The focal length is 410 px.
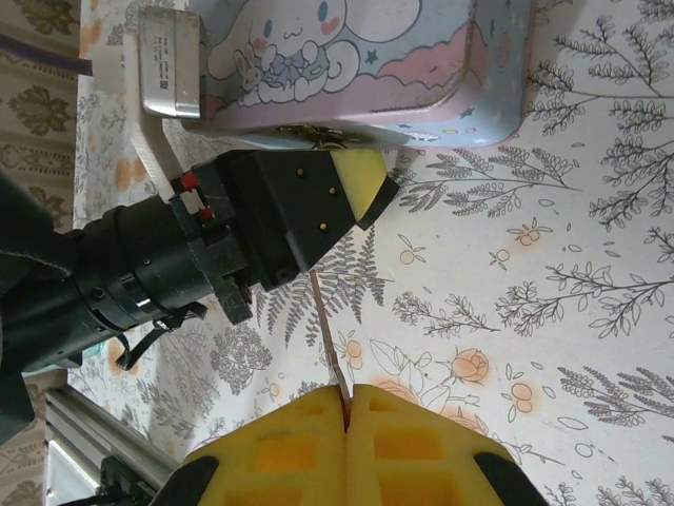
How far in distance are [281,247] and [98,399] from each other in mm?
437

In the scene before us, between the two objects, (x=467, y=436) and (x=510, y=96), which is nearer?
(x=467, y=436)

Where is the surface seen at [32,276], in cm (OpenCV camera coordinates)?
(-13.1, 1.0, 17.3)

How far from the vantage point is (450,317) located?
0.700 feet

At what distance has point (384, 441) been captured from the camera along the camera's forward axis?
2.80 inches

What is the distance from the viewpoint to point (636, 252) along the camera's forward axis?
0.164 meters

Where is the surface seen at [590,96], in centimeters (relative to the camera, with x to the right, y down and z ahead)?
(10.7, -6.7, 17.5)

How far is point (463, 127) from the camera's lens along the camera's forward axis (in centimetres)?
16.1

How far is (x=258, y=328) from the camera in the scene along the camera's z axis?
30.7 centimetres

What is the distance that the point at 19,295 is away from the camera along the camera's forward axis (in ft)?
0.571

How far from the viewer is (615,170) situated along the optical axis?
169mm

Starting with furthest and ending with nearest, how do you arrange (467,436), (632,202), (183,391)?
(183,391)
(632,202)
(467,436)

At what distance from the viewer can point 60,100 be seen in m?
0.596

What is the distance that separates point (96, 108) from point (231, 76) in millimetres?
403

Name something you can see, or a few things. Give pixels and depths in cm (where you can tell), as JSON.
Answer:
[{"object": "light blue cartoon tin", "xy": [358, 63], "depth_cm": 15.2}, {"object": "key", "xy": [322, 316]}, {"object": "small brassy fitting", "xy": [316, 134], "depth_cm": 19.0}]

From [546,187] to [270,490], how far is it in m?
0.176

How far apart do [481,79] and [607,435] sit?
15.2 cm

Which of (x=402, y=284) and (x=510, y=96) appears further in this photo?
(x=402, y=284)
